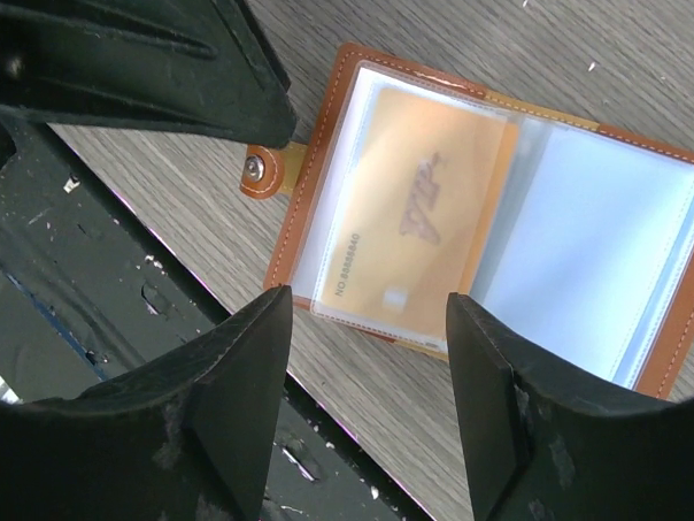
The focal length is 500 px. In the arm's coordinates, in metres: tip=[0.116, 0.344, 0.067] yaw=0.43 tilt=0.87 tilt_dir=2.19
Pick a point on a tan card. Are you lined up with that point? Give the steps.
Tan card: pixel (426, 176)
Going straight down, the gripper lands at: (390, 287)
Offset right in the image ≈ 0.014 m
Offset up in the image ≈ 0.042 m
Image right, in the arm's axes = (cos(yaw), sin(yaw)) = (cos(0.43), sin(0.43)) = (0.909, 0.417)
Image up, in the arm's axes = (-sin(yaw), cos(yaw)) = (-0.417, 0.909)
Move = offset right · image right + offset up · image up = 0.014 · (0.909, 0.417) + 0.042 · (-0.417, 0.909) = (-0.005, 0.044) m
Goal = tip + move = (0.116, 0.344) + (-0.005, 0.044) = (0.111, 0.388) m
Length of the move = √((-0.005)² + 0.044²) = 0.044 m
Lined up (within 0.02 m)? 0.044 ≥ 0.02, so no
